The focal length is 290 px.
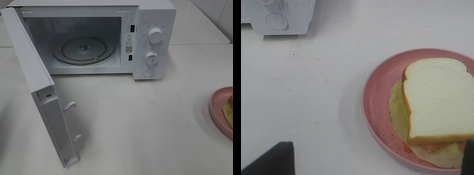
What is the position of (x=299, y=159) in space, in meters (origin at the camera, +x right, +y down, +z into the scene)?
(-0.076, 0.095, 0.388)

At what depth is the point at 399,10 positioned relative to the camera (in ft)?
1.902

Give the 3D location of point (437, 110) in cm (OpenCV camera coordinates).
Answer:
(10.2, 2.9, 36.1)

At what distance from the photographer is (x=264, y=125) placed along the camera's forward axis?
0.427 metres

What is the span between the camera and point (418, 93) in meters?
0.379

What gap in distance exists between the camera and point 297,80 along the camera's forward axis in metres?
0.478

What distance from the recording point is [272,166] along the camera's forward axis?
0.097 m

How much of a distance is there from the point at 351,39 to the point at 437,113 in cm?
23.9

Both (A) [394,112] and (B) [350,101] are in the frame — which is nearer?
(A) [394,112]

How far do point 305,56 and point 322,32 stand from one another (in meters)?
0.068

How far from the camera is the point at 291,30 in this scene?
1.704 feet

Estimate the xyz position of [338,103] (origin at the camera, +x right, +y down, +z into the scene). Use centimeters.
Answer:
(-3.0, 2.5, 44.2)

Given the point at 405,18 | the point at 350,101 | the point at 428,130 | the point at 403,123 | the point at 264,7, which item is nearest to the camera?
the point at 428,130

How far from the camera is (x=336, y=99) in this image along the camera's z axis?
0.447 meters

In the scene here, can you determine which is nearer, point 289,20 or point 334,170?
point 334,170

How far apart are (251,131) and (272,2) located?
0.198 m

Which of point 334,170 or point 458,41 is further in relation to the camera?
point 458,41

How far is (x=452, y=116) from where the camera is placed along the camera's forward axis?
0.354 metres

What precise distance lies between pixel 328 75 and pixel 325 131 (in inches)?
4.18

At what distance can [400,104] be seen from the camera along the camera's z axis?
40.1cm

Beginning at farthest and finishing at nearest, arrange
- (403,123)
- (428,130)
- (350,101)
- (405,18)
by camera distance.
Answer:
1. (405,18)
2. (350,101)
3. (403,123)
4. (428,130)

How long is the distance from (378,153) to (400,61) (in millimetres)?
158

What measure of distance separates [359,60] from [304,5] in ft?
0.440
